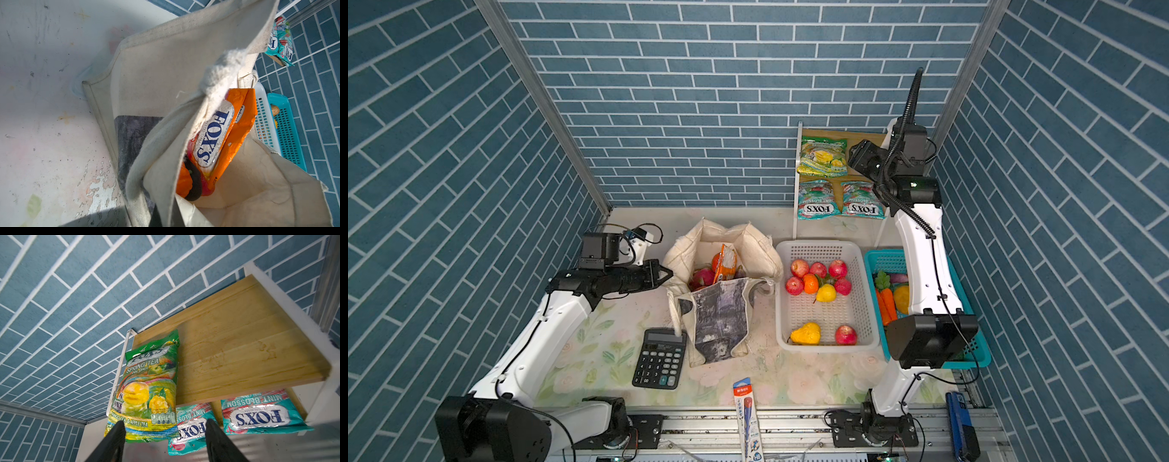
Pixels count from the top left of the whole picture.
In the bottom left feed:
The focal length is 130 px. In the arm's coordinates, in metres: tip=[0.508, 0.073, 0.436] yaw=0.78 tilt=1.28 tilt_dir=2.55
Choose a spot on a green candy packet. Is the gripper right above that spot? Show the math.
Green candy packet: pixel (150, 387)
Going straight down, the gripper lands at: (204, 446)
Offset right in the image ~ -0.052 m
Offset up in the image ~ 0.070 m
Image right, in the arm's axes = (cos(yaw), sin(yaw)) = (cos(0.78), sin(0.78)) = (0.711, 0.703)
Image up, in the arm's axes = (-sin(yaw), cos(yaw)) = (-0.703, 0.711)
Move = offset right * image right + offset up * image up = -0.052 * (0.711, 0.703) + 0.070 * (-0.703, 0.711) = (-0.086, 0.013) m
New position = tip + move = (0.508, 0.073) + (-0.086, 0.013) = (0.422, 0.086) m
Length of the move = sqrt((-0.086)**2 + 0.013**2) = 0.087 m
Lined up (within 0.02 m)? 0.087 >= 0.02, so no
